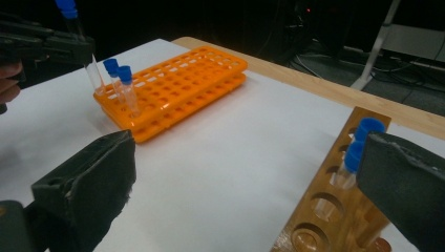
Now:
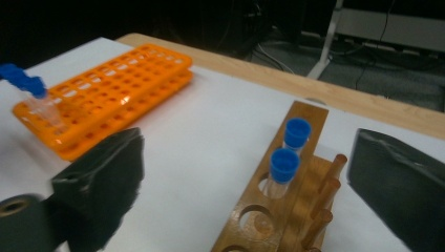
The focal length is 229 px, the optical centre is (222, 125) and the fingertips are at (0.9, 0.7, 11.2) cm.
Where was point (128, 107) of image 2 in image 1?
[188, 101]
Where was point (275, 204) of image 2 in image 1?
[343, 194]
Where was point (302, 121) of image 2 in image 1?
[375, 120]
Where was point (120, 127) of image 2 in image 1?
[180, 118]
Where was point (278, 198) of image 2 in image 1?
[346, 189]
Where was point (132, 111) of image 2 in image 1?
[191, 105]
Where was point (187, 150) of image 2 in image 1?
[241, 146]
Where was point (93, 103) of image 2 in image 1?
[159, 94]
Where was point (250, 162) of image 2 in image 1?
[303, 163]
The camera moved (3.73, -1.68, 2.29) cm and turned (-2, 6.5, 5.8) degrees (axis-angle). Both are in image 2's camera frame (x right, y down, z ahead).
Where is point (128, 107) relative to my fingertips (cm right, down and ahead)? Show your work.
Match in image 1: (188, 101)
Lens distortion: small
Without the rotation = (188, 101) rotated by (2, -6.5, -5.8) degrees = (158, 97)
Disparity in x = 158 - 128 = 30 px
Pixels from centre = 158 - 222 = -64 px
Depth = (focal length * move right - pixels from centre * move ahead) / disparity = (229 * 3.73 - (-64) * 2.29) / 30 = (854.17 - (-146.56)) / 30 = 1000.73 / 30 = 33.4 cm
Right of the camera = (x - centre x) * depth / focal length = (128 - 222) * 33.4 / 229 = -13.7 cm
Down from the camera = (y - centre y) * depth / focal length = (107 - 125) * 33.4 / 229 = -2.6 cm
From the fingertips = (right, down, depth) - fingertips = (-13.7, -2.6, 33.4) - (0.9, 0.7, 11.2) = (-14.6, -3.3, 22.2) cm
Between the fingers? no
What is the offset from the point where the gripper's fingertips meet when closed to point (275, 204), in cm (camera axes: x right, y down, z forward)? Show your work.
Match in image 1: (343, 194)
Lens distortion: small
Without the rotation = (343, 194) rotated by (2, -6.5, -5.8) degrees = (316, 172)
Disparity in x = 316 - 275 = 41 px
Pixels from centre = 316 - 222 = 94 px
Depth = (focal length * move right - pixels from centre * move ahead) / disparity = (229 * 3.73 - 94 * 2.29) / 41 = (854.17 - 215.26) / 41 = 638.91 / 41 = 15.6 cm
Right of the camera = (x - centre x) * depth / focal length = (275 - 222) * 15.6 / 229 = 3.6 cm
Down from the camera = (y - centre y) * depth / focal length = (204 - 125) * 15.6 / 229 = 5.4 cm
From the fingertips = (right, down, depth) - fingertips = (3.6, 5.4, 15.6) - (0.9, 0.7, 11.2) = (2.7, 4.7, 4.4) cm
Between the fingers? no
